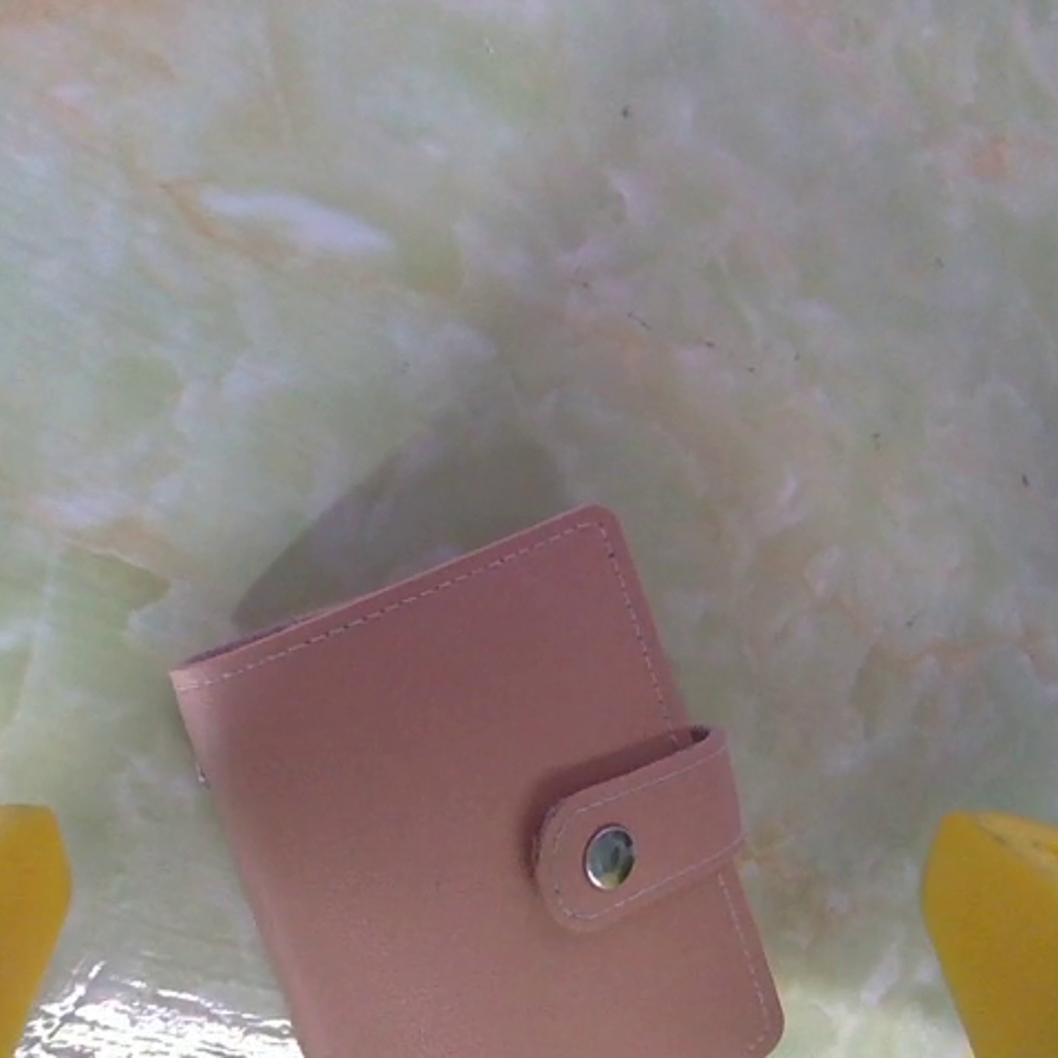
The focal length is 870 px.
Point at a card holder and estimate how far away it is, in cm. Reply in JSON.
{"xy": [483, 818], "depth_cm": 13.2}
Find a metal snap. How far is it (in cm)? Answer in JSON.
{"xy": [609, 856], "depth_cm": 13.7}
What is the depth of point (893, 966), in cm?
19.6
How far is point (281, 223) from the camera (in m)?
0.139
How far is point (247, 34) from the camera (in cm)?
13.7
